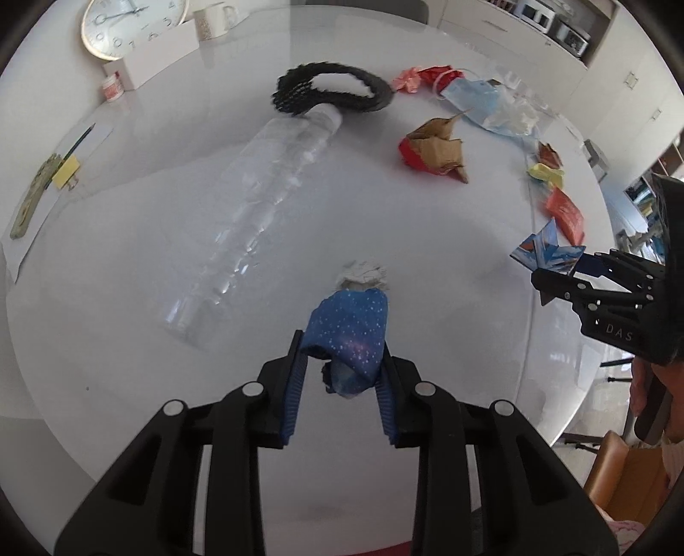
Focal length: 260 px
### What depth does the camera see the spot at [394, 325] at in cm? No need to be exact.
~18 centimetres

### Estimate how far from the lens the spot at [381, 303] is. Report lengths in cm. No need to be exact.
~10 centimetres

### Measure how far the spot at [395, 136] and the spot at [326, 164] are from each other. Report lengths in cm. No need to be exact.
~9 centimetres

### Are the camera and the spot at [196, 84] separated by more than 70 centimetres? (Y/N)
N

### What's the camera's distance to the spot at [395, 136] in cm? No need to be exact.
~25 centimetres

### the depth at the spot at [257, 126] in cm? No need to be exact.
~24 centimetres

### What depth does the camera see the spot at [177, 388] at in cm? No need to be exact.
~15 centimetres

